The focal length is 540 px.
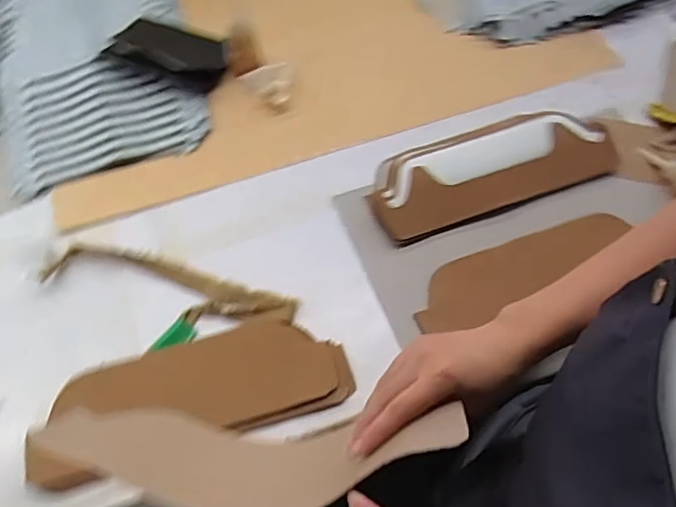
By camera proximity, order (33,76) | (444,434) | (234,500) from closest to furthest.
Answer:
(444,434)
(234,500)
(33,76)

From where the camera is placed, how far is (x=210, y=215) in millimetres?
856

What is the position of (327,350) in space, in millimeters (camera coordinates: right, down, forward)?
(-15, 138, 769)

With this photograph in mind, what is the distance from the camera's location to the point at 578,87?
3.372 feet

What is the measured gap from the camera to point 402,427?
405mm

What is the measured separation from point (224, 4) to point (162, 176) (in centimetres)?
48.5

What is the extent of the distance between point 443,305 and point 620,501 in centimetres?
54.5

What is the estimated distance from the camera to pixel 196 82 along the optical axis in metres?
1.011

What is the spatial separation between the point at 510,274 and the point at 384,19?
23.22 inches

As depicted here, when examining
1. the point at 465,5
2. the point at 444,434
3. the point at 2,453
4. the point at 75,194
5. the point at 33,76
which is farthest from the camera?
the point at 465,5

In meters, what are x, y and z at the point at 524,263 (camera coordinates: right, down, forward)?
(0.286, 0.016, 0.850)

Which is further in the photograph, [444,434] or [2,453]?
[2,453]

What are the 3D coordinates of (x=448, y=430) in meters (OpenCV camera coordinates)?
(0.079, 0.127, 0.390)

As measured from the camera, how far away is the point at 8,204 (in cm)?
89.9

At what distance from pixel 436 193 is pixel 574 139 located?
0.262 meters

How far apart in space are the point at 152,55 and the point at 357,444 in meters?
0.869

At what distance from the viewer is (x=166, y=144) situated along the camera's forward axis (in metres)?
0.958

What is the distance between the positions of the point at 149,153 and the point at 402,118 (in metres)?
0.483

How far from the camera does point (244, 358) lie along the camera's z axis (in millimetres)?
746

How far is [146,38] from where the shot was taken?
1029 millimetres

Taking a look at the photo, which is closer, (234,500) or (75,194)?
(234,500)

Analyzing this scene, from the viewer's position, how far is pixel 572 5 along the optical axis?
3.669 feet

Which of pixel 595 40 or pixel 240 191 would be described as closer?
pixel 240 191
